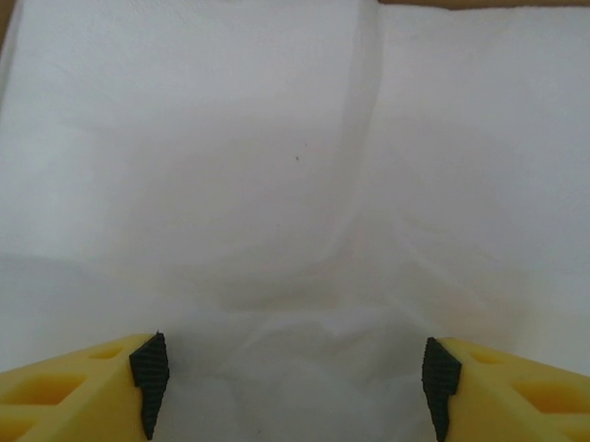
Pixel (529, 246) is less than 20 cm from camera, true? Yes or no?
yes
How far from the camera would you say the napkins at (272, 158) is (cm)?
10.7 cm
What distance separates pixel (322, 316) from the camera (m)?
0.097 m
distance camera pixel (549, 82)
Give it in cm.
11.3 cm
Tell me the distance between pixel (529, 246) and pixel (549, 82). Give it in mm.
51 mm
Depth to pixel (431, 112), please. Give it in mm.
112 mm
